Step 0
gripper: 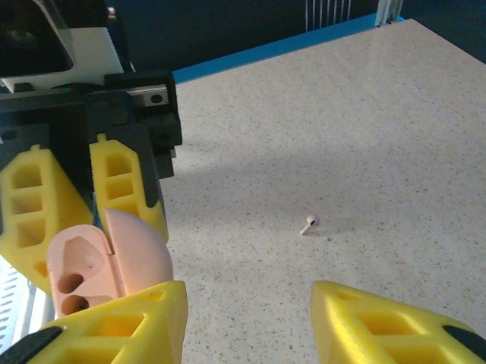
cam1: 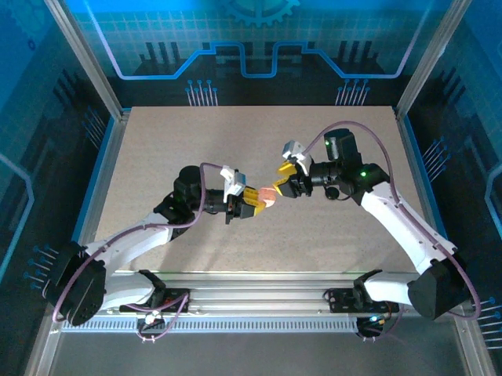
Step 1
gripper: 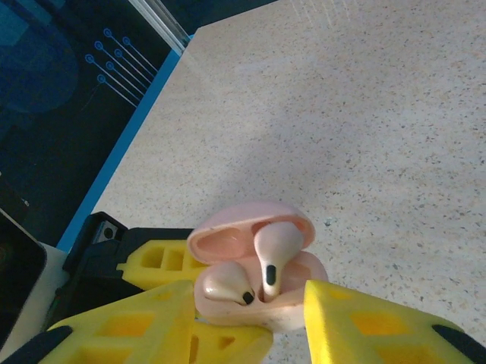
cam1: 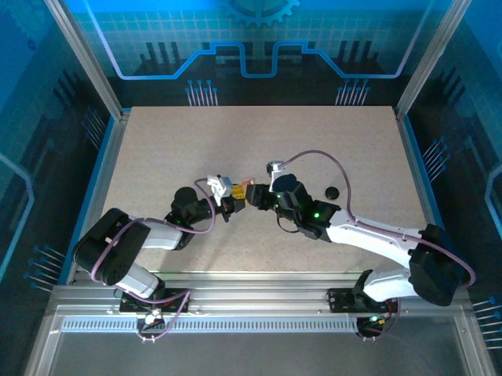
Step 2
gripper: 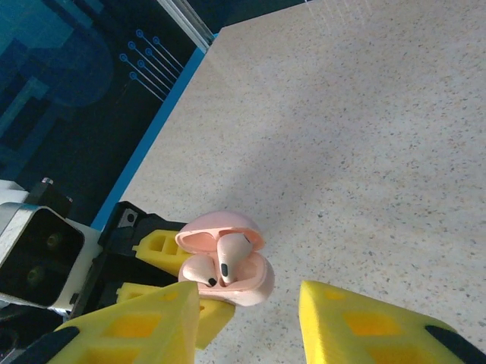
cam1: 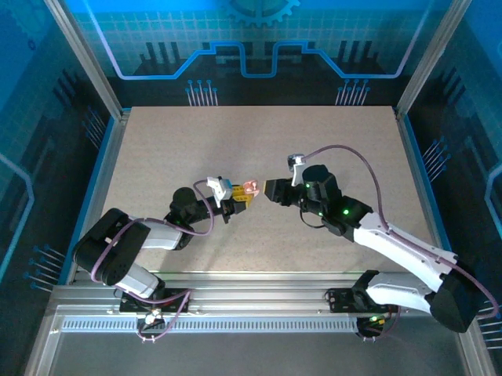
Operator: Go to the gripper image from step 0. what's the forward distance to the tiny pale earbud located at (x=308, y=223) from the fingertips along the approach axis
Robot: Moving straight along its axis, the tool tip reaches the level of the tiny pale earbud located at (x=308, y=223) after 26.2 centimetres.
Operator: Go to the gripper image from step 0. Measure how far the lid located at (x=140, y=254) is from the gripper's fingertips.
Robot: Measured at the fingertips, my distance to the lid located at (x=140, y=254) is 4.0 centimetres.
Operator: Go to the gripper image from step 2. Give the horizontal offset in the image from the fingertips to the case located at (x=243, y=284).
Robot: The off-center distance of the case located at (x=243, y=284) from the gripper centerline is 0.2 centimetres left.
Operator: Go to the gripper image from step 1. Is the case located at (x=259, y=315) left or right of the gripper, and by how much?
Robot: The lateral move that lines the hand up with the case located at (x=259, y=315) is 0.4 centimetres right.
